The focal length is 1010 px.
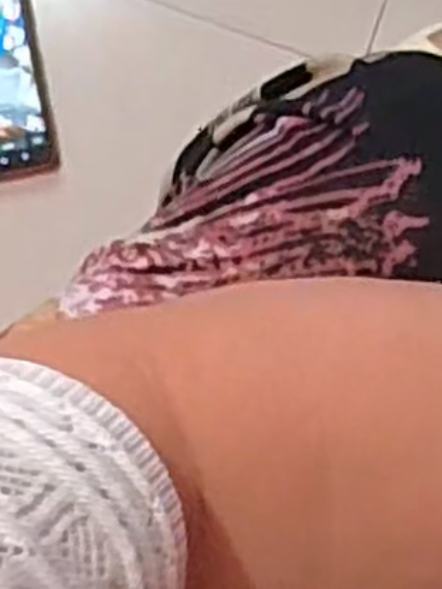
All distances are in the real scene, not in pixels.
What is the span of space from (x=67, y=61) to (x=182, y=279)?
1.687ft

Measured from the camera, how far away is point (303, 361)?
20.9 cm

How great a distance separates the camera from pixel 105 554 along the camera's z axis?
0.168 m

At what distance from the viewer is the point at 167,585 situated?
18.4 cm

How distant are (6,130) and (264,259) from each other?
521 millimetres

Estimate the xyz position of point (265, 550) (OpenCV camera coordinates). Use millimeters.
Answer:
(9, 54, 209)

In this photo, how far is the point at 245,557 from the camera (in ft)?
0.686

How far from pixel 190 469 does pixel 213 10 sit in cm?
59.3

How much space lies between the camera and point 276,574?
0.694 ft

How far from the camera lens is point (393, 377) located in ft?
0.678

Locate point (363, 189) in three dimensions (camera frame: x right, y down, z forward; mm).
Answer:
(36, -26, 255)

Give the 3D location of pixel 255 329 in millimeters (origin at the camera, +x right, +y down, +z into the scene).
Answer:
(7, 8, 214)

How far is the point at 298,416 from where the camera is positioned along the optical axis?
0.669 feet

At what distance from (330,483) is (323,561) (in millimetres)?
19

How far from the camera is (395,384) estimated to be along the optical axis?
0.676 ft

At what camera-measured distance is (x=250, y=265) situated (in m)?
0.260
